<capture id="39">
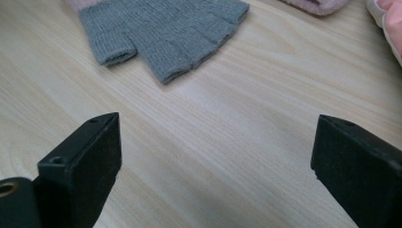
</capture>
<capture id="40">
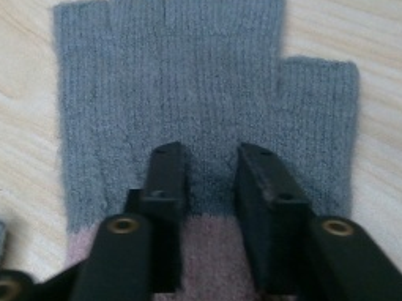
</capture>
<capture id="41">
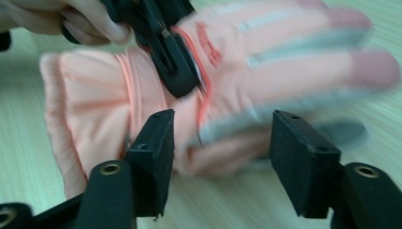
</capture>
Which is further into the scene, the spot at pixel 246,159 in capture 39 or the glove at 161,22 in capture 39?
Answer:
The glove at 161,22 in capture 39 is further.
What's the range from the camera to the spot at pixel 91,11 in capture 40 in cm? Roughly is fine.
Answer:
About 14 cm.
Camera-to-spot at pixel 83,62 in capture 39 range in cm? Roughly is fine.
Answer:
Roughly 19 cm.
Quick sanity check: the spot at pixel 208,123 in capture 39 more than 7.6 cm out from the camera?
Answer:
Yes
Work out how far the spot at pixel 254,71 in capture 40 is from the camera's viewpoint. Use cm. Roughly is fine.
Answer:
12 cm, roughly.
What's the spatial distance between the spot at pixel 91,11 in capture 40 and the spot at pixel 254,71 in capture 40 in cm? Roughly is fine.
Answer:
Estimated: 7 cm.
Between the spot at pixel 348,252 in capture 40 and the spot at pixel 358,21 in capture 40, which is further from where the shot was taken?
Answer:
The spot at pixel 358,21 in capture 40 lies farther out.
